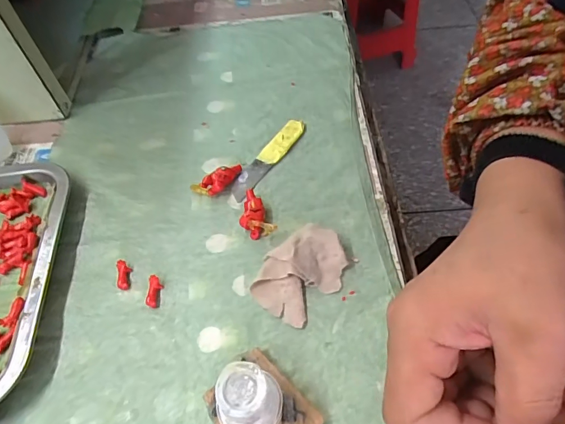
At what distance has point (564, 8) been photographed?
0.908 feet

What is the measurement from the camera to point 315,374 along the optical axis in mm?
266

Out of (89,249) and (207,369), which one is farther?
(89,249)

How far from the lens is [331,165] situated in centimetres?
36.9

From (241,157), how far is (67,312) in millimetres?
189

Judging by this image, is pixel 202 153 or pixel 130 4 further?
pixel 130 4

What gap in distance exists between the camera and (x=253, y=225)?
0.321 m

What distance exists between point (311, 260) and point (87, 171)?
0.749 ft

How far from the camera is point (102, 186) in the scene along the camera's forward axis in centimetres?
37.1

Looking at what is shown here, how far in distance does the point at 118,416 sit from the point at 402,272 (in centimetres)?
21.6

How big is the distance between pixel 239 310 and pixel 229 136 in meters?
0.176

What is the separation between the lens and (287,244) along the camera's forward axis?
30.3 centimetres

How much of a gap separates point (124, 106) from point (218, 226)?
191 mm

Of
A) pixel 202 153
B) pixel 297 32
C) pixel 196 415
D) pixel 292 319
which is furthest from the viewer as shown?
pixel 297 32

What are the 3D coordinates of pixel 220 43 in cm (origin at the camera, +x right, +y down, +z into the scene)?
(-7.2, -19.6, 47.9)

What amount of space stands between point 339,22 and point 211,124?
0.200 meters

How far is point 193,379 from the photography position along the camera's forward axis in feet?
0.890

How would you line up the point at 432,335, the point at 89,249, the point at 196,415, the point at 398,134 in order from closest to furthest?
the point at 432,335 → the point at 196,415 → the point at 89,249 → the point at 398,134

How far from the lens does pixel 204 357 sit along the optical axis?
10.99 inches

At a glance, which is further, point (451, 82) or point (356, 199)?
point (451, 82)

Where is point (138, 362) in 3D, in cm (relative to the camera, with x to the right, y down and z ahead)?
(-9.8, 10.2, 28.0)

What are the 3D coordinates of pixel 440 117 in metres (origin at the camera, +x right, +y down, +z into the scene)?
(0.493, -0.294, 1.286)

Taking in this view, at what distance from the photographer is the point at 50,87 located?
40.3 centimetres
